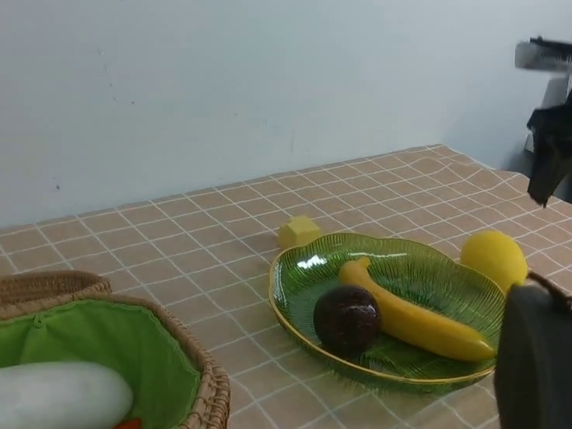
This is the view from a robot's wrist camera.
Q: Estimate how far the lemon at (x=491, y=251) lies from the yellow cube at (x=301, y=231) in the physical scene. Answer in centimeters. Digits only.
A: 21.7
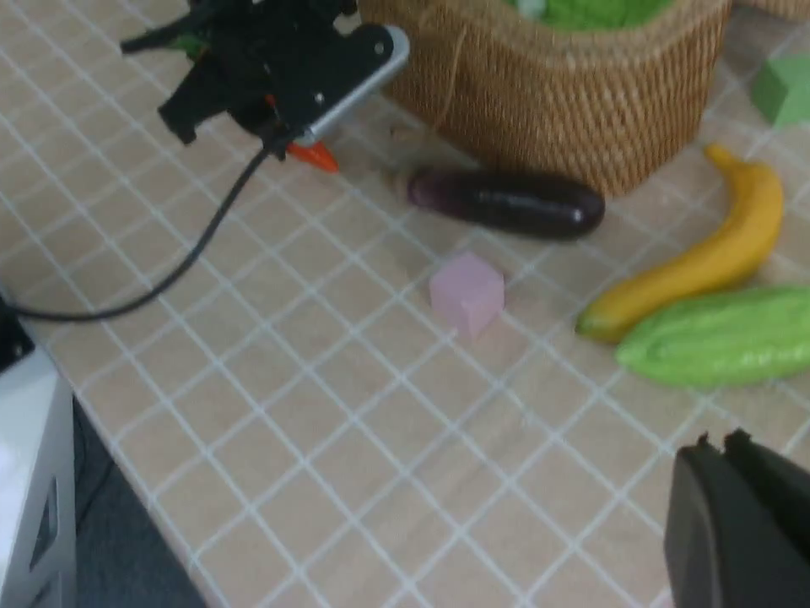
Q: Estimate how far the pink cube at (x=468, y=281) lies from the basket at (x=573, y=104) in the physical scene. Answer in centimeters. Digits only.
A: 12.6
